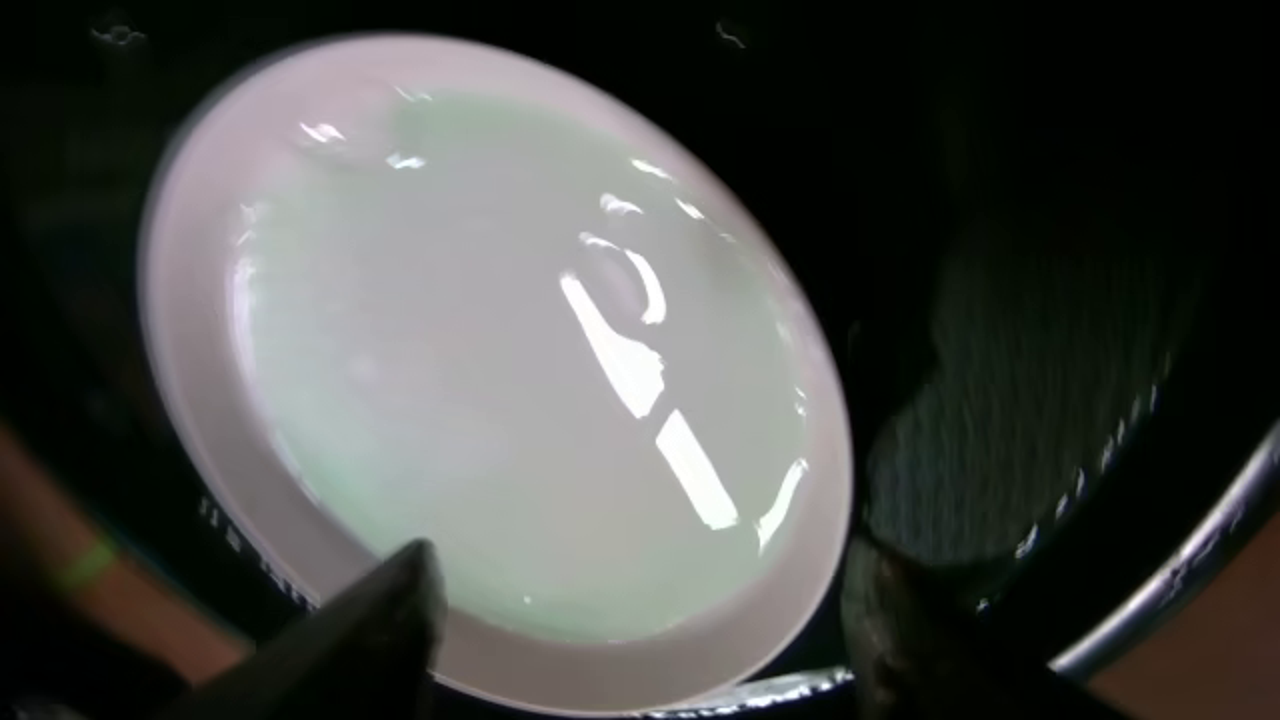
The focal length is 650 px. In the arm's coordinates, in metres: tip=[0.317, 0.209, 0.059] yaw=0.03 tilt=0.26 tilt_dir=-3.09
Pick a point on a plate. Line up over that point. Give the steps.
Plate: at (491, 359)
Going straight down, the gripper lands at: (709, 390)
Error right in the image ≈ -0.057 m
Error up in the image ≈ 0.000 m
Image right, in the arm's axes = (cos(yaw), sin(yaw)) = (cos(0.03), sin(0.03)) = (1.000, 0.030)
Image up, in the arm's axes = (-sin(yaw), cos(yaw)) = (-0.030, 1.000)
Move = error right × image right + error up × image up = -0.057 × (1.000, 0.030) + 0.000 × (-0.030, 1.000) = (-0.057, -0.002) m
New position = tip + move = (0.317, 0.209) + (-0.057, -0.002) = (0.260, 0.207) m
Length of the move = √((-0.057)² + (-0.002)²) = 0.057 m
Lined up already (within 0.02 m)? 0.057 ≥ 0.02, so no
